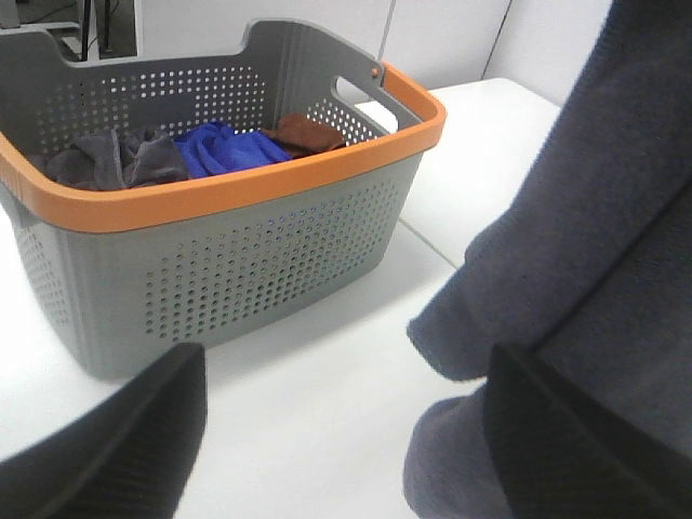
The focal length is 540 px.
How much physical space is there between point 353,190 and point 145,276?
18.2 cm

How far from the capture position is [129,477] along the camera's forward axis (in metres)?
0.080

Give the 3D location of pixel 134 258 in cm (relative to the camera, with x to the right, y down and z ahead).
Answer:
(-13.9, 1.2, 35.9)

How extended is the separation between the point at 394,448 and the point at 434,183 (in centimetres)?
42.5

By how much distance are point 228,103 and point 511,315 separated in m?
0.563

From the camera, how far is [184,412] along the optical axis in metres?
0.103

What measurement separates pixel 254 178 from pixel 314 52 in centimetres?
31.5

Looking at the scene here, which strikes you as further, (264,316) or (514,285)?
(264,316)

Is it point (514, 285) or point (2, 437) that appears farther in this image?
point (2, 437)

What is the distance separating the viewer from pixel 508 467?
0.354ft

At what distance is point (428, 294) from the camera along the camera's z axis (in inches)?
23.47

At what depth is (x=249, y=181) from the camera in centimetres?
36.2

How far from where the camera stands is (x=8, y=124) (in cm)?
48.5

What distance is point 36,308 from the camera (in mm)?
472

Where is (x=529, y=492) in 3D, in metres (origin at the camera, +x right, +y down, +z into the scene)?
(0.033, 0.045, 0.098)

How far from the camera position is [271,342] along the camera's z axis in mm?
500

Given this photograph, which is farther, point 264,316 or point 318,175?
point 264,316
